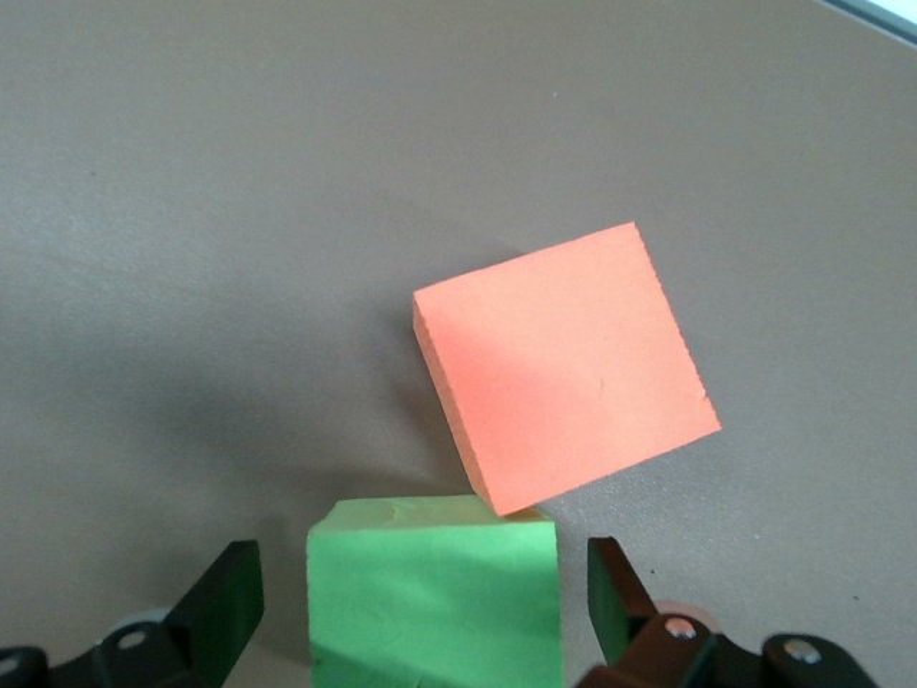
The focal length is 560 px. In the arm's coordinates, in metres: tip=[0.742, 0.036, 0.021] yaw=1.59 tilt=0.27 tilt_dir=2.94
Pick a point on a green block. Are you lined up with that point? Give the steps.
Green block: at (429, 581)
Going straight down, the gripper lands at: (425, 548)
Error right in the picture: about 0.001 m
Error up in the picture: about 0.000 m
Picture right, in the arm's axes = (cos(yaw), sin(yaw)) = (cos(1.59), sin(1.59)) = (-0.019, 1.000)
Picture up, in the arm's axes = (-sin(yaw), cos(yaw)) = (-1.000, -0.019)
Move = error right * picture right + error up * picture up = 0.001 * (-0.019, 1.000) + 0.000 * (-1.000, -0.019) = (0.000, 0.001) m
Target = tip + move = (0.742, 0.036) + (0.000, 0.001) = (0.742, 0.037) m
Length of the move = sqrt(0.000^2 + 0.001^2) = 0.001 m
Lined up (within 0.02 m)? 0.001 < 0.02, so yes
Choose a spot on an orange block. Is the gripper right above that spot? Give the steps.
Orange block: at (566, 367)
Going straight down, the gripper lands at: (425, 548)
Error right in the picture: about 0.035 m
Error up in the picture: about 0.050 m
Picture right, in the arm's axes = (cos(yaw), sin(yaw)) = (cos(1.59), sin(1.59)) = (-0.019, 1.000)
Picture up, in the arm's axes = (-sin(yaw), cos(yaw)) = (-1.000, -0.019)
Move = error right * picture right + error up * picture up = 0.035 * (-0.019, 1.000) + 0.050 * (-1.000, -0.019) = (-0.051, 0.034) m
Target = tip + move = (0.742, 0.036) + (-0.051, 0.034) = (0.691, 0.070) m
Length of the move = sqrt((-0.051)^2 + 0.034^2) = 0.061 m
Lined up (within 0.02 m)? 0.061 >= 0.02, so no
